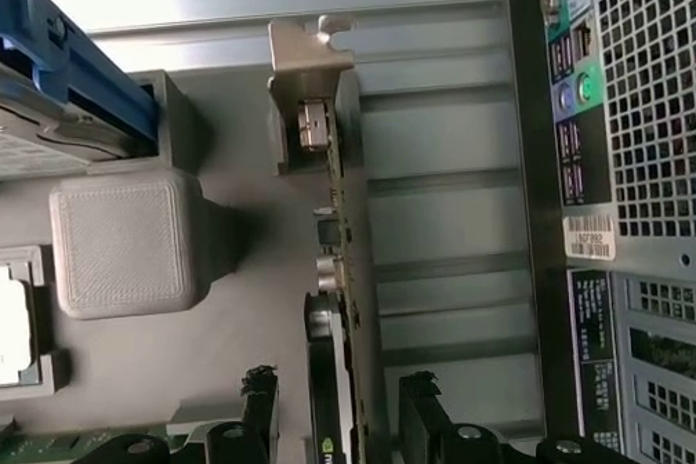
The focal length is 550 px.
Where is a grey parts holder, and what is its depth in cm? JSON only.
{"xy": [142, 246], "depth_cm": 10.6}
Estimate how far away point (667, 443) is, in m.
0.21
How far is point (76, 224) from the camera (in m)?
0.11
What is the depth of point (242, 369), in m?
0.24
